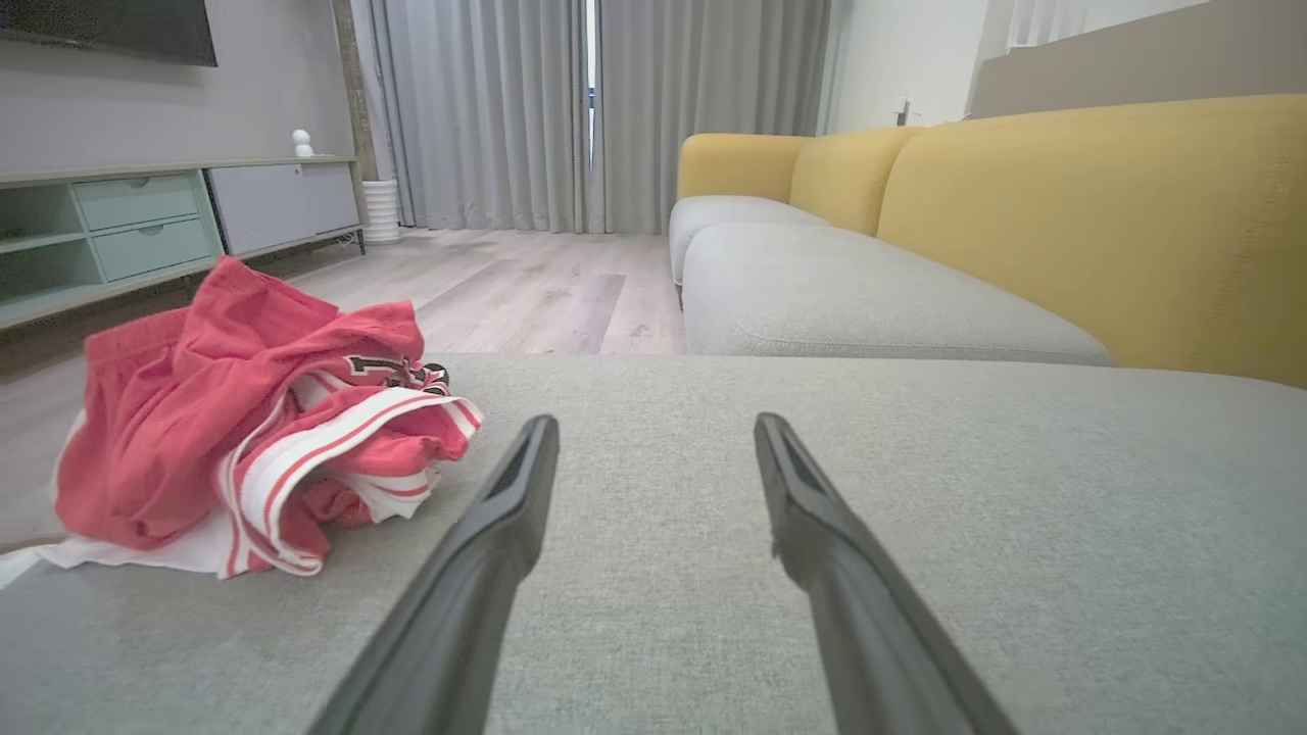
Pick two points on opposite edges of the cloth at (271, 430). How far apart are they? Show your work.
Actual size ≈ 15.2 cm
Opposite edges: (237, 573), (304, 294)
Apparent size = sqrt((304 - 237)^2 + (573 - 294)^2) = 287 px
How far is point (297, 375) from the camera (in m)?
0.228
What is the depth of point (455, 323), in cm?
170.2
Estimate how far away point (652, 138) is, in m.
3.418
